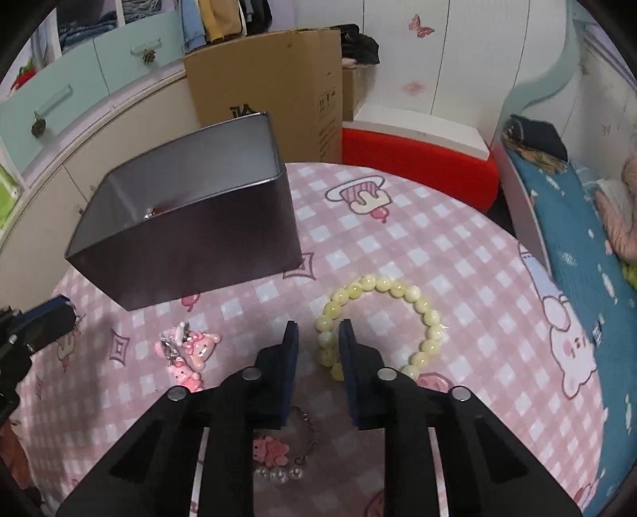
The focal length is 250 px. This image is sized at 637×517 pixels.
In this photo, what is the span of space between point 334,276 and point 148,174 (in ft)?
0.561

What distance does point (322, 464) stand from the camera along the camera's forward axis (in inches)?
3.61

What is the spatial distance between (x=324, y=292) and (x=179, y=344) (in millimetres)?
94

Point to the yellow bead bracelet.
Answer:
[398,290]

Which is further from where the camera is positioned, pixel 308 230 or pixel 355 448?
pixel 308 230

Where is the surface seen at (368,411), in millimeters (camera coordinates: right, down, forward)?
(15, 44, 65)

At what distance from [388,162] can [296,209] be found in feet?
3.307

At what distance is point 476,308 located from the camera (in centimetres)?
13.2

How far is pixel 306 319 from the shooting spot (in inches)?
5.39

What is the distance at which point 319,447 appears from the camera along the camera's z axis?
0.097 m

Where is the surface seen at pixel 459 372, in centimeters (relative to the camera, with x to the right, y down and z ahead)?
(7.8, 5.9, 11.2)

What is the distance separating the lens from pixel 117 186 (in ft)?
0.479

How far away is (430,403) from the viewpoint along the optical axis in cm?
6.4

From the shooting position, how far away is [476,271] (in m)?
0.147

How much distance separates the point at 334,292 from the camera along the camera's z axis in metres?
0.139

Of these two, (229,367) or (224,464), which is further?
(229,367)

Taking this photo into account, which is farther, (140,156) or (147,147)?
(147,147)

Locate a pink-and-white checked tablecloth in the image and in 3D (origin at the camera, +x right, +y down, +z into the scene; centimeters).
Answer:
(458, 255), at (9.8, -0.8, 15.4)

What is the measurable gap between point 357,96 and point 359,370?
3.910ft
